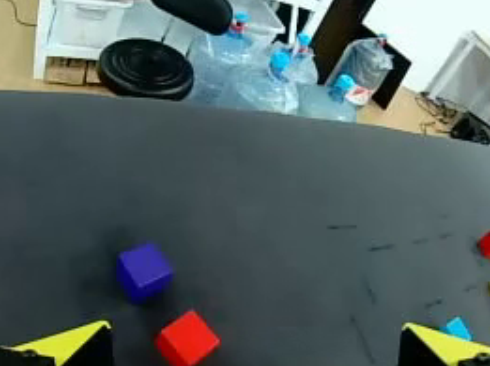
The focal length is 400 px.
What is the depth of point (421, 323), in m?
0.376
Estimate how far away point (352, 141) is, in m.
0.556
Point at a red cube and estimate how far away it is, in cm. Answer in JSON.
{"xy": [188, 340], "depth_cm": 24.8}
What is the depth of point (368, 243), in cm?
42.8
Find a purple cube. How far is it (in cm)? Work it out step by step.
Position in the image: (143, 271)
Endpoints: (133, 251), (154, 293)
Size in pixels = √((154 − 133)² + (293 − 251)²) = 47 px
True size ≈ 3.4 cm
Distance from the camera = focal length × true size ÷ size in pixels = 400 × 3.4 ÷ 47 = 28.9 cm
